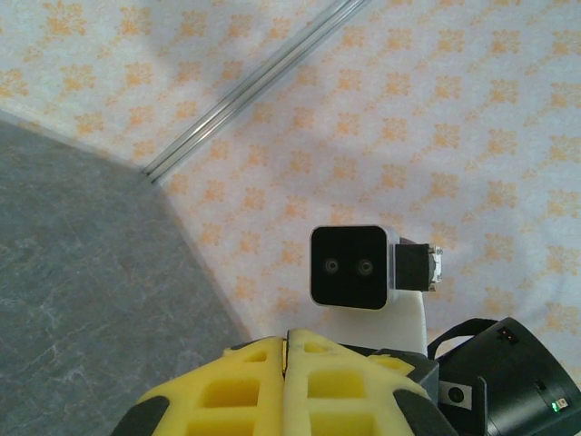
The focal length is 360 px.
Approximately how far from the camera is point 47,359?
1.069 feet

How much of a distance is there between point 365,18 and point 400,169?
33.2 cm

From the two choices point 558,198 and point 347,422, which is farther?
point 558,198

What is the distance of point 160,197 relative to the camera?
0.770 m

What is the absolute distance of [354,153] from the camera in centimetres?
71.6

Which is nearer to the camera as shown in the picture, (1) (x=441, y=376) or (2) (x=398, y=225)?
(1) (x=441, y=376)

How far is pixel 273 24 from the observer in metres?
0.687

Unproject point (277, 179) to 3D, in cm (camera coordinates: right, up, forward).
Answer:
(-1.8, 8.3, 75.6)

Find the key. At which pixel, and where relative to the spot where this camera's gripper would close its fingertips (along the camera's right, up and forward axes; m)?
(287,351), offset (-0.001, 0.005, -0.015)

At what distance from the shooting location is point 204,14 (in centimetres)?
58.3

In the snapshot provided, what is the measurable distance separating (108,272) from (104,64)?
326 mm

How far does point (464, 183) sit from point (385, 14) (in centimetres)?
38.5

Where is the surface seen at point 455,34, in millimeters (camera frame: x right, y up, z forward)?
(328, 358, 686)

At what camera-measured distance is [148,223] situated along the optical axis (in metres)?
0.651

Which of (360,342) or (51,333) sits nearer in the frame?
(360,342)

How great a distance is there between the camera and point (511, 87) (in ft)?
2.118

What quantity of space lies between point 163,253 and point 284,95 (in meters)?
0.417

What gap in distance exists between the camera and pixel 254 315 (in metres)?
0.731
